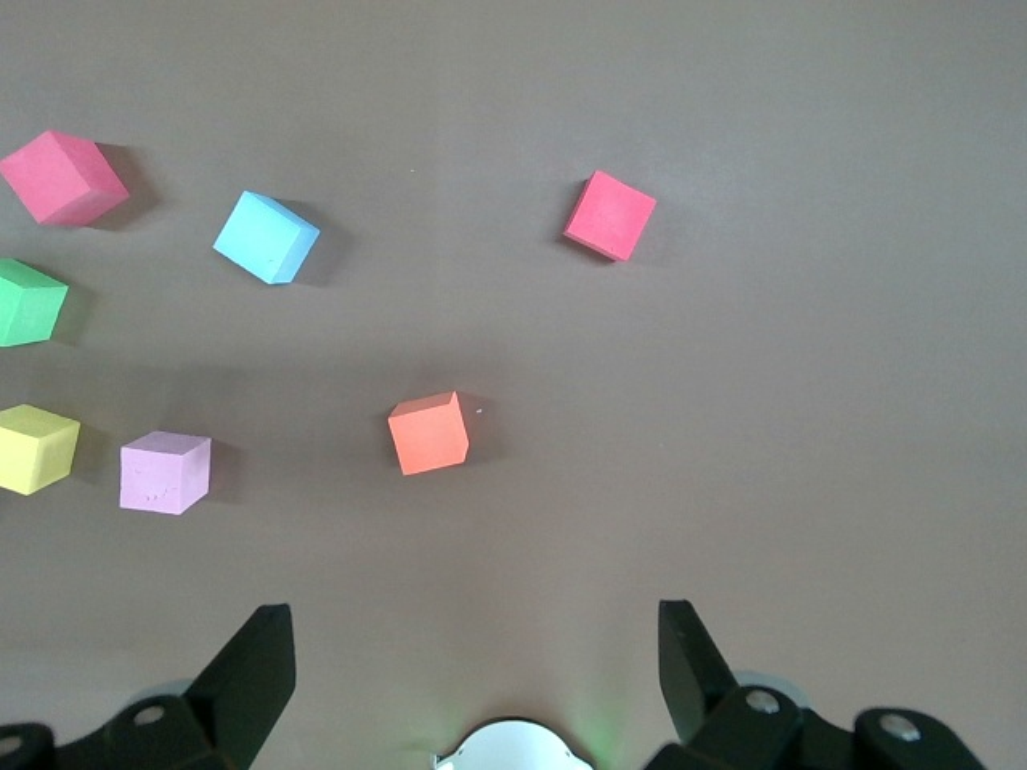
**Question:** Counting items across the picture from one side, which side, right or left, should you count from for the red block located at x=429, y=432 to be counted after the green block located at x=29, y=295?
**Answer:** left

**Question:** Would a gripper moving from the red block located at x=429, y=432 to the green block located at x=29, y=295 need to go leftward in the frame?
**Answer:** yes

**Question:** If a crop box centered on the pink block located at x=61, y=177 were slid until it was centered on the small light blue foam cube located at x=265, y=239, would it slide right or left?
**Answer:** right

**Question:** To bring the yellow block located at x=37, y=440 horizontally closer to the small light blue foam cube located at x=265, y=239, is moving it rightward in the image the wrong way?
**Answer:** no

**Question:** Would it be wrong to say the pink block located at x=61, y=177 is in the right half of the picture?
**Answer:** yes

